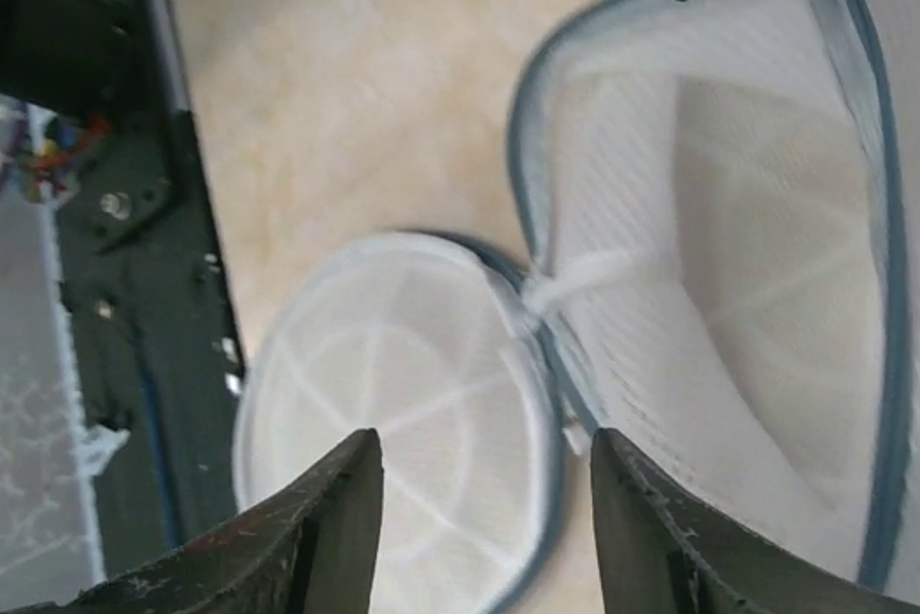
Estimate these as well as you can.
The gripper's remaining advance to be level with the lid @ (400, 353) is 4.0in.
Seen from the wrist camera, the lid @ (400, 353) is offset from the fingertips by 1.4in left.
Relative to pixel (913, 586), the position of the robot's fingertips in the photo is higher.
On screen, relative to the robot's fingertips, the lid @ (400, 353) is higher.
